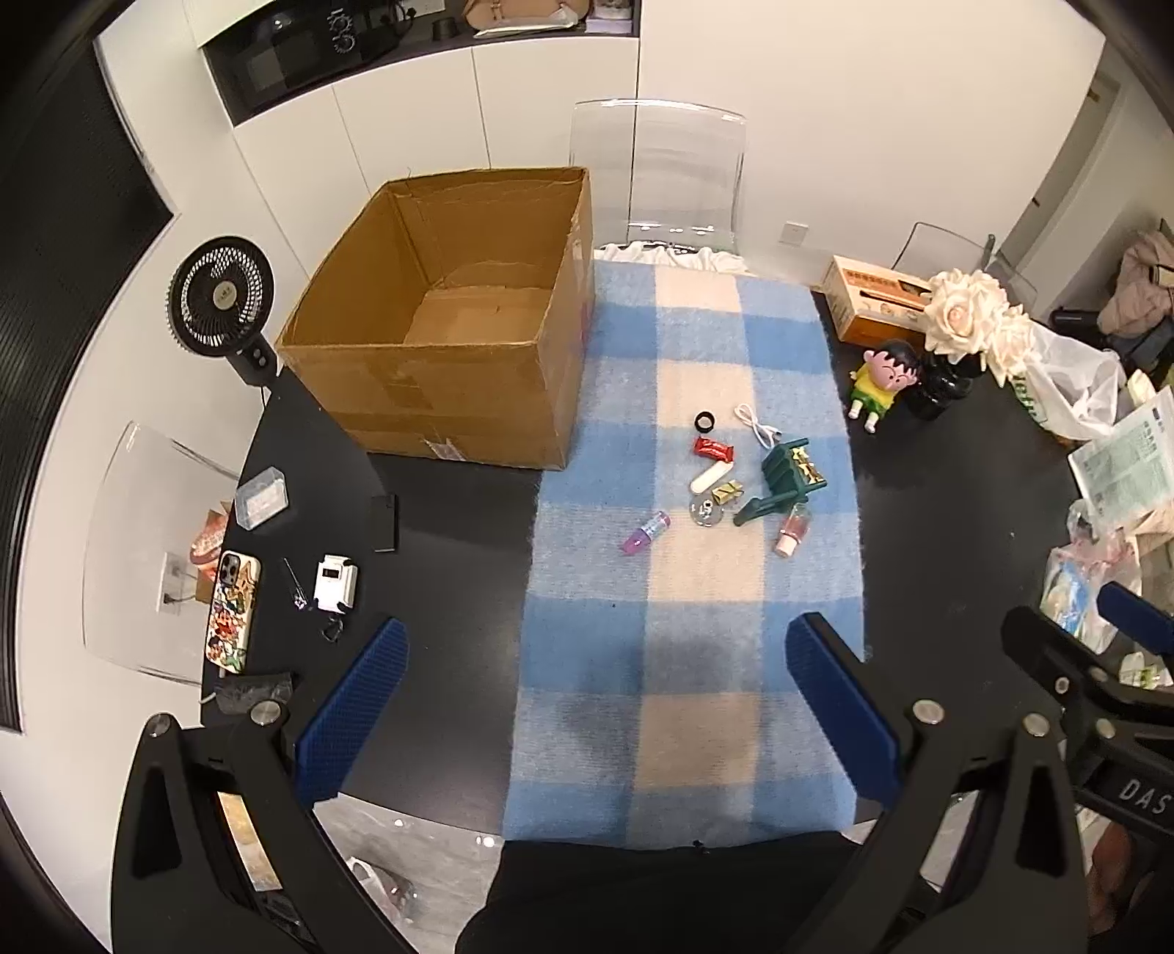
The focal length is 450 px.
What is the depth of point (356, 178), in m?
1.04
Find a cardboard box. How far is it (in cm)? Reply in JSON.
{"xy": [874, 303], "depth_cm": 55.4}
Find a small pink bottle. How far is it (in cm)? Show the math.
Position in the image: (658, 521)
Edge pixels: (624, 553), (667, 514)
Size in pixels = sqrt((667 - 624)^2 + (553 - 514)^2) = 58 px
True size ≈ 6.2 cm
Distance = focal length * true size / size in pixels = 450 * 6.2 / 58 = 48.1 cm
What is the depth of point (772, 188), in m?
1.10
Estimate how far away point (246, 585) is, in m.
0.45
